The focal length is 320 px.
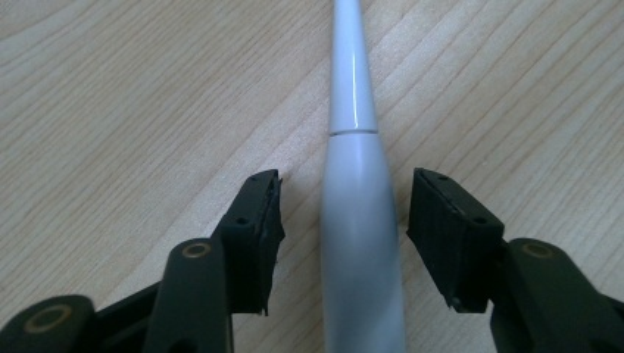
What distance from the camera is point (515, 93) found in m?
0.110

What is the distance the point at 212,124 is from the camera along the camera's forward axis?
118 millimetres

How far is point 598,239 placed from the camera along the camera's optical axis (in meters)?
0.107

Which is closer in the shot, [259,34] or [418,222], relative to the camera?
[418,222]

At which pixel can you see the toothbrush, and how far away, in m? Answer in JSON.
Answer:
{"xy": [356, 221], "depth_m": 0.094}

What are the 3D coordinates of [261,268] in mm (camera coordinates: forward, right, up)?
(73, -12, -21)

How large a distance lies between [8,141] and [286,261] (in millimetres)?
117

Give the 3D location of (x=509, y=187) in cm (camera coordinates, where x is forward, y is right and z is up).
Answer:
(11.0, 6.8, -0.4)

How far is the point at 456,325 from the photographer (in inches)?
4.32

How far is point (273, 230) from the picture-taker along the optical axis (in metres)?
0.085

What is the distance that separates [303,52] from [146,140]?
0.220ft

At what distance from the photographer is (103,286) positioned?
0.120 metres

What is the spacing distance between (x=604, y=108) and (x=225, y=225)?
129 millimetres

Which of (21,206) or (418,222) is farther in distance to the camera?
(21,206)

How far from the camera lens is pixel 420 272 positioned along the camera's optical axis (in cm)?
11.1

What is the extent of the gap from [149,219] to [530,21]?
154 millimetres

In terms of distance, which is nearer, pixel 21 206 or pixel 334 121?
pixel 334 121

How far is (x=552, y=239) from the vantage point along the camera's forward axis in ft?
0.355
